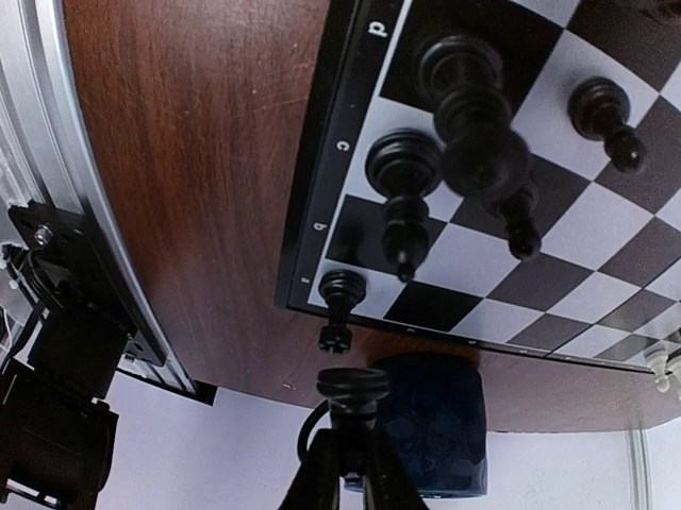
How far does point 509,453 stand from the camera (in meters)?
0.40

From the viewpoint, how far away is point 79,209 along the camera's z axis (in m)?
0.15

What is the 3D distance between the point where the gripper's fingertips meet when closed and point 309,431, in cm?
12.5

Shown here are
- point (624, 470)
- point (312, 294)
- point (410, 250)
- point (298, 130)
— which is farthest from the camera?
point (624, 470)

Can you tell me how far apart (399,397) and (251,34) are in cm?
18.6

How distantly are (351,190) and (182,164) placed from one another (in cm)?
6.6

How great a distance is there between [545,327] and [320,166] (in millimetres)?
123

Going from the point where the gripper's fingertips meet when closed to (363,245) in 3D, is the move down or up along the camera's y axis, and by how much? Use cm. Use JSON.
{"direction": "up", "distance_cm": 5.7}

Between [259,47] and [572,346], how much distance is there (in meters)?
0.19

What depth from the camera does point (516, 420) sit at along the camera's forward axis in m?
0.33

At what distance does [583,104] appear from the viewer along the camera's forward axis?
62 mm

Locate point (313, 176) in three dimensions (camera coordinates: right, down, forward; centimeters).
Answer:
(-0.9, -2.1, 9.7)

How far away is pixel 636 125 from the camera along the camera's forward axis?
0.07 metres

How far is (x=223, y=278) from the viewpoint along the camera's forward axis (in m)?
0.18

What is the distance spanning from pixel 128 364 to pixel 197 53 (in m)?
0.39

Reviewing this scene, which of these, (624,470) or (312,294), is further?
(624,470)

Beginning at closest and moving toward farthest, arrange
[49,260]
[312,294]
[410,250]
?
1. [410,250]
2. [312,294]
3. [49,260]

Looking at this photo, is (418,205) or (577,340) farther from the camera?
(577,340)

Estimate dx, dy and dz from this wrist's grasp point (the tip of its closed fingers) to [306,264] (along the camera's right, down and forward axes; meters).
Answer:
(-0.016, -0.050, 0.037)

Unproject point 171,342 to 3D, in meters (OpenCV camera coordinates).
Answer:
(-0.144, 0.075, 0.270)

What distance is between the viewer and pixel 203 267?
171mm

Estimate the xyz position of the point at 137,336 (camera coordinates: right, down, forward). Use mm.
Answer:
(-159, 64, 240)

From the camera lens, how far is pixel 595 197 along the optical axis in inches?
3.38

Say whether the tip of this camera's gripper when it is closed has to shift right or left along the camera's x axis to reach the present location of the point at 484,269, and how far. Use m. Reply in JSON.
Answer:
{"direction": "right", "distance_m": 0.046}

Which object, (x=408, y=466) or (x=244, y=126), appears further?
(x=408, y=466)

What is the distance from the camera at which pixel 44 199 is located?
14.4cm

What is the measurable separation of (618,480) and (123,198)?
0.75 metres
